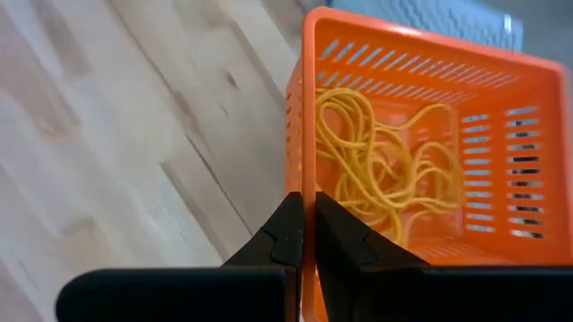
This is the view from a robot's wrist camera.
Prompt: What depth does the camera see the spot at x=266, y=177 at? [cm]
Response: 36.9 cm or so.

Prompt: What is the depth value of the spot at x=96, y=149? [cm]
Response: Estimated at 32.5 cm.

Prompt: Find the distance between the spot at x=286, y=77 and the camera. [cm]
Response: About 38.8 cm.

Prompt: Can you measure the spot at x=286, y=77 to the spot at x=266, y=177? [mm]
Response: Looks like 136 mm.

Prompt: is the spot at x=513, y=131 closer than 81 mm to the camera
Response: no

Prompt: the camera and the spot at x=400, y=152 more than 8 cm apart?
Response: yes

